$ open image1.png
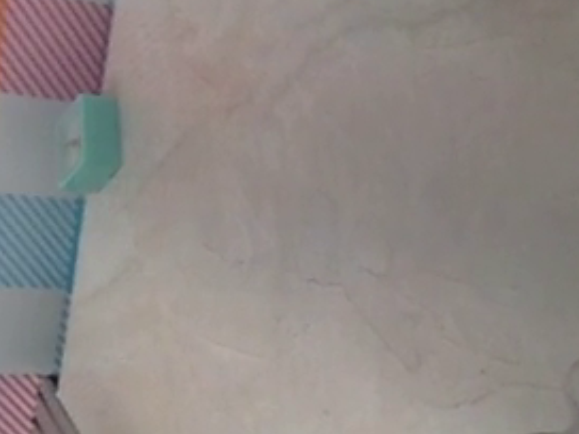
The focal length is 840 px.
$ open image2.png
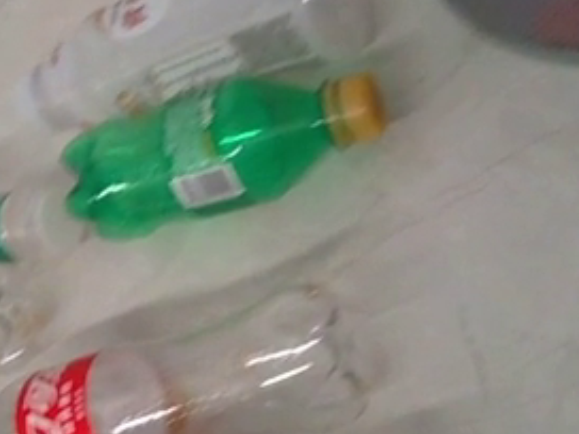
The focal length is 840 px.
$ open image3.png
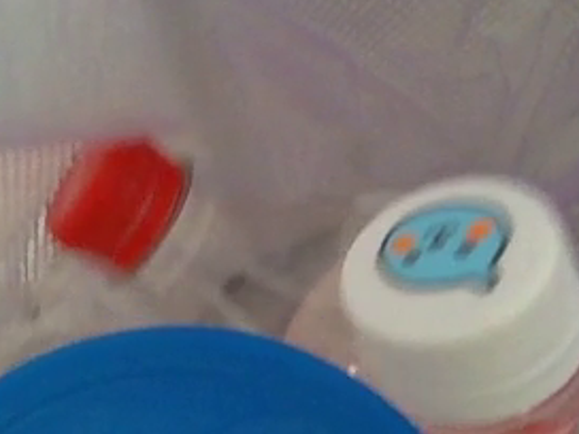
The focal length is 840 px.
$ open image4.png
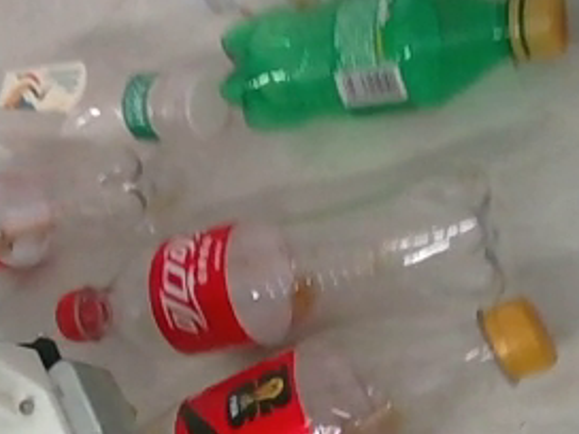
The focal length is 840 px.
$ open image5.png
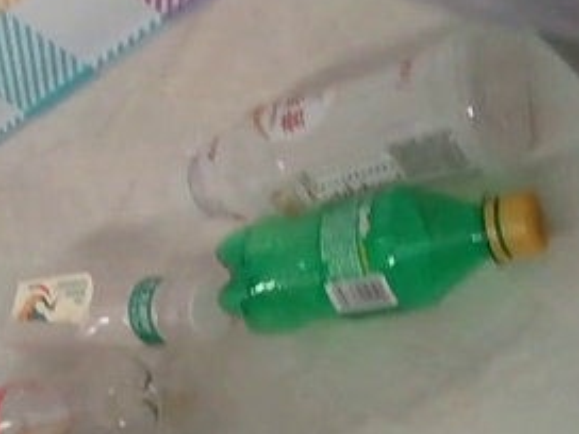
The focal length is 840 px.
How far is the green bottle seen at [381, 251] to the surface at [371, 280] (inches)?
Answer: About 0.5 inches.
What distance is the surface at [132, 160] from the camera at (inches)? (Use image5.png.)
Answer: It's roughly 24.1 inches from the lens.
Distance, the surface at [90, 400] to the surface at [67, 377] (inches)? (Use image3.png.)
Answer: It comes to 0.1 inches.
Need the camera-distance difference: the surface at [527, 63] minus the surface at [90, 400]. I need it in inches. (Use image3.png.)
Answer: by 5.5 inches
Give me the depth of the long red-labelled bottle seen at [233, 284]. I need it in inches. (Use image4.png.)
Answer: That's 14.9 inches.
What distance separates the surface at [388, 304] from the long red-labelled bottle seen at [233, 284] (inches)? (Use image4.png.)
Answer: It comes to 3.0 inches.
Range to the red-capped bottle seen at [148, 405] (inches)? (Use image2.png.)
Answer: It's 14.0 inches away.
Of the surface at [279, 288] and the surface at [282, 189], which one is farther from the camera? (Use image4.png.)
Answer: The surface at [282, 189] is farther.
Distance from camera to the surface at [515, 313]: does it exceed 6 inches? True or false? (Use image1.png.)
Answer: true
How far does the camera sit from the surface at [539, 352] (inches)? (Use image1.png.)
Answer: Somewhere near 11.4 inches.
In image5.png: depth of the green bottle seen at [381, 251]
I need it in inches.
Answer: 15.2 inches.
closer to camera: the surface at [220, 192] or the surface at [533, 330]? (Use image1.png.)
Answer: That would be the surface at [533, 330].
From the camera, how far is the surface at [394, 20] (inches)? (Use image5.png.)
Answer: The surface at [394, 20] sits about 20.0 inches away.
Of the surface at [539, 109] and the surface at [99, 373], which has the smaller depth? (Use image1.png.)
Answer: The surface at [539, 109], I think.
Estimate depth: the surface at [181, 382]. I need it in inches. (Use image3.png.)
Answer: I'd say 2.6 inches.
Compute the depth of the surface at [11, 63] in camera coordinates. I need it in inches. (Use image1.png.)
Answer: Roughly 27.0 inches.
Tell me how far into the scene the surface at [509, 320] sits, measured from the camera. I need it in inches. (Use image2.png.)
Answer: That's 13.7 inches.
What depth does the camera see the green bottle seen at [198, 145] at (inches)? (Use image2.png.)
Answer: 14.9 inches or so.
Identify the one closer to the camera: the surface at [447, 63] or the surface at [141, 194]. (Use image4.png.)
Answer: That's the surface at [447, 63].
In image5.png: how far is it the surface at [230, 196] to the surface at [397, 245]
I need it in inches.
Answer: Approximately 4.6 inches.
